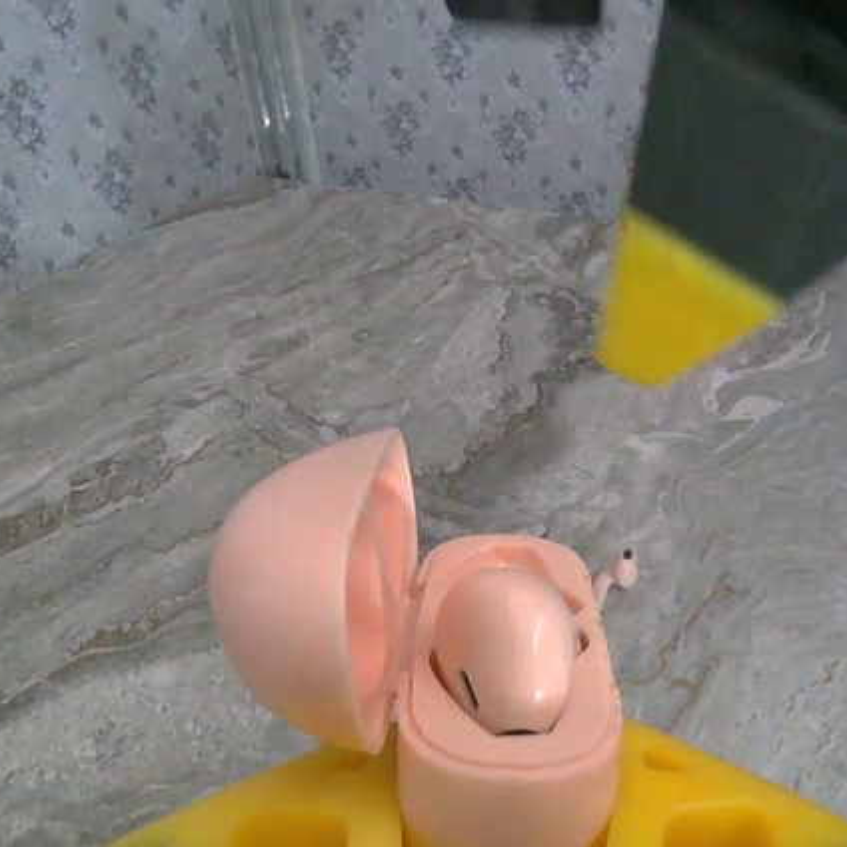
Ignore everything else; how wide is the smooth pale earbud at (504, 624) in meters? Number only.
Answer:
0.012
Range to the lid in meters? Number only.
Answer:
0.064
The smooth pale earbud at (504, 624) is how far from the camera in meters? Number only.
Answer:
0.065
